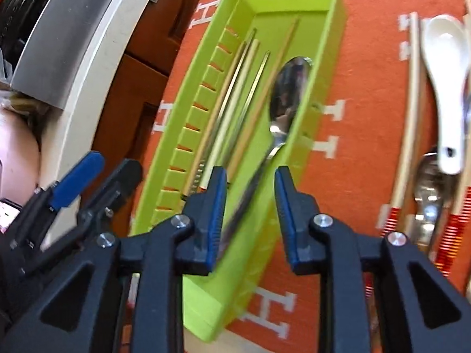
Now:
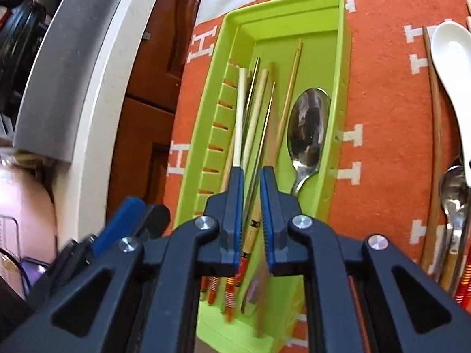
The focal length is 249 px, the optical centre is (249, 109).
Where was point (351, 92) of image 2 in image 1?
[338, 69]
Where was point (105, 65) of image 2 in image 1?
[110, 20]
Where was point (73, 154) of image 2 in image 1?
[66, 102]
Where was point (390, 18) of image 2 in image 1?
[387, 6]
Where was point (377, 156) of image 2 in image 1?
[355, 133]
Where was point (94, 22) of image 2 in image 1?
out of view
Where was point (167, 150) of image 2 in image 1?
[156, 109]
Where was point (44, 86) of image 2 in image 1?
[49, 33]
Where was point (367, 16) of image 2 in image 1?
[365, 2]
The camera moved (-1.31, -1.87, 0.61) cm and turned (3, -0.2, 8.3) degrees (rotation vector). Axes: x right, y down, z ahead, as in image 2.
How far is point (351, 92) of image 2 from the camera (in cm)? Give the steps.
Match in image 1: (338, 69)
Lens distortion: too large to triangulate
Estimated depth ≈ 18.3 cm
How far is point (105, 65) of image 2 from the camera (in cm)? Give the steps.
Match in image 1: (110, 20)
Lens distortion: too large to triangulate
Estimated depth ≈ 26.6 cm
